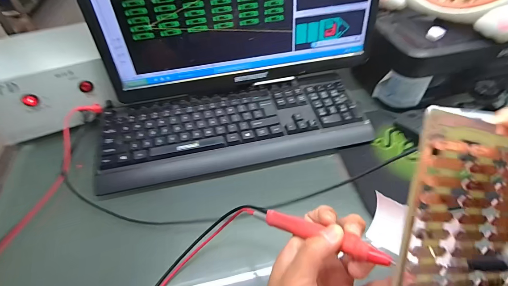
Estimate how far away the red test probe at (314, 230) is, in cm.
22.6
